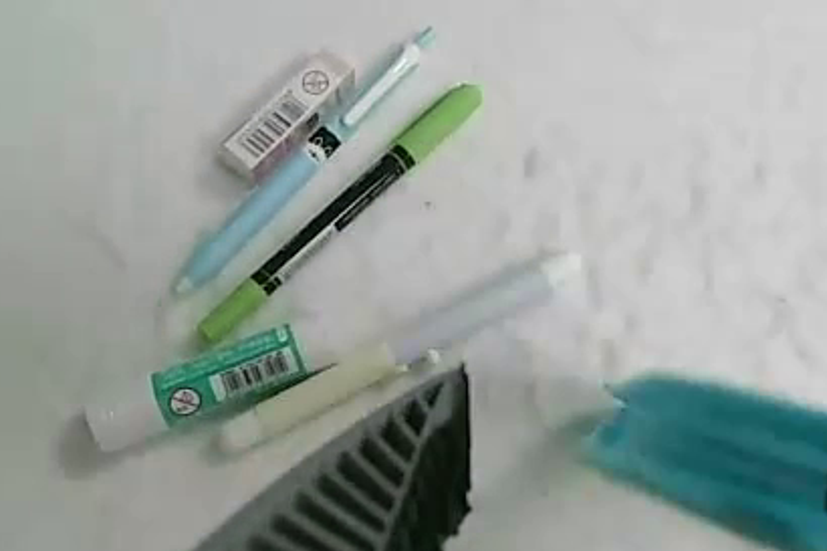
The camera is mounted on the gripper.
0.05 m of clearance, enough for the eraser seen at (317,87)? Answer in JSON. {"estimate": true}
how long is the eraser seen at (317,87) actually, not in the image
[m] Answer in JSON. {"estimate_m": 0.061}
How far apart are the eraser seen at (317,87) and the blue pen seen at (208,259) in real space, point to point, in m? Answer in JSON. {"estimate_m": 0.078}
